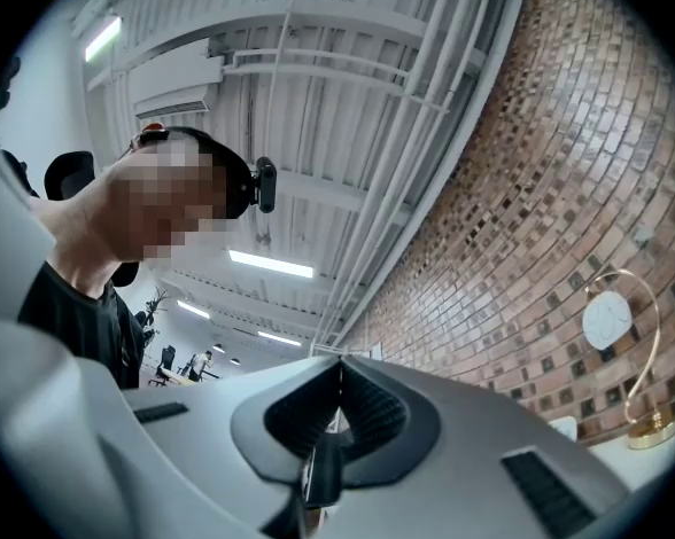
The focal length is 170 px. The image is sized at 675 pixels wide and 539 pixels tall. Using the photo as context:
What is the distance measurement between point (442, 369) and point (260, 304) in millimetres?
4384

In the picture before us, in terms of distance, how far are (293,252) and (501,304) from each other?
9.031 ft

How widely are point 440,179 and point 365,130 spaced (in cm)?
89.1

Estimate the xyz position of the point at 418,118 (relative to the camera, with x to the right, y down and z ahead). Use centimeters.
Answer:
(59.6, -112.3, 96.6)

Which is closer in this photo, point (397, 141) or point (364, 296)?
point (397, 141)

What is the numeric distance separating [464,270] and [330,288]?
248.9cm

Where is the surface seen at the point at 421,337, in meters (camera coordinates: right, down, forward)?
(0.575, 0.471, 1.074)

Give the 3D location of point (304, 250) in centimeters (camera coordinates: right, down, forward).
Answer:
(-53.5, -30.9, 279.3)

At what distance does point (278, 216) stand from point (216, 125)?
1.45 m

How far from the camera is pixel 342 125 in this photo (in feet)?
4.71

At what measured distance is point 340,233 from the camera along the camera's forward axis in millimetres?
2447

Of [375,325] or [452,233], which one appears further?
[375,325]

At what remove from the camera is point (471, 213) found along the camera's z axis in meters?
0.85

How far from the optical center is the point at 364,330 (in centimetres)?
237.2

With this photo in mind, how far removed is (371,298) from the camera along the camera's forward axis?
2.47 metres

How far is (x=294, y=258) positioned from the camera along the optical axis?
2969mm

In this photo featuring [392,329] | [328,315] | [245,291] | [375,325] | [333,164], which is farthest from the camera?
[245,291]

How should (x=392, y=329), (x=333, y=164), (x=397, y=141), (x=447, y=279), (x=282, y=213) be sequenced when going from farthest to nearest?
1. (x=282, y=213)
2. (x=333, y=164)
3. (x=392, y=329)
4. (x=397, y=141)
5. (x=447, y=279)

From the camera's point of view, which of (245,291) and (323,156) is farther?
(245,291)

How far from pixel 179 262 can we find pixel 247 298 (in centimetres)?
209.6

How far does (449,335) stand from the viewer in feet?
2.72

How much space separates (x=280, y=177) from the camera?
5.906 feet

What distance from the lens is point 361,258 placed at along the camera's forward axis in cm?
210.0
